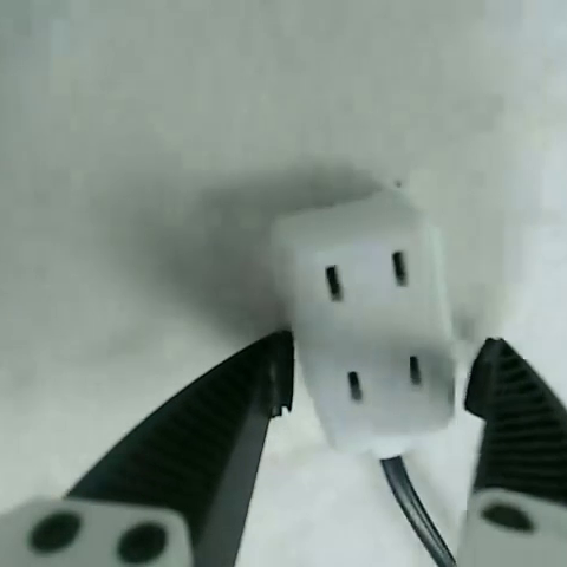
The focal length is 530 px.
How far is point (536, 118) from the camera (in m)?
0.111
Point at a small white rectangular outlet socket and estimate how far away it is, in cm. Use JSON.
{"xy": [360, 262], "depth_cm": 10.2}
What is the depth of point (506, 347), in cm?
11.5
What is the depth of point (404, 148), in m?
0.110
